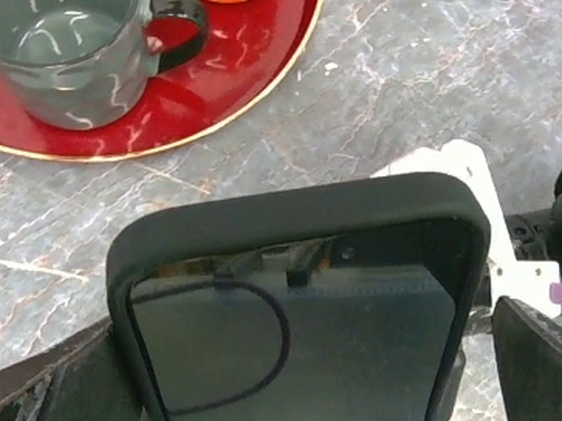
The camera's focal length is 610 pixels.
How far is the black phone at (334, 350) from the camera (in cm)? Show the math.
True size ~ 7.8 cm
Opposite edges: (140, 390), (463, 325)
Size in pixels = sqrt((463 - 140)**2 + (390 - 325)**2) = 329 px
Distance = focal length * true size / size in pixels = 610 * 7.8 / 329 = 14.5 cm
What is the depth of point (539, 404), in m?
0.117
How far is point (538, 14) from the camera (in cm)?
45.7
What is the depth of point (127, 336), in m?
0.122
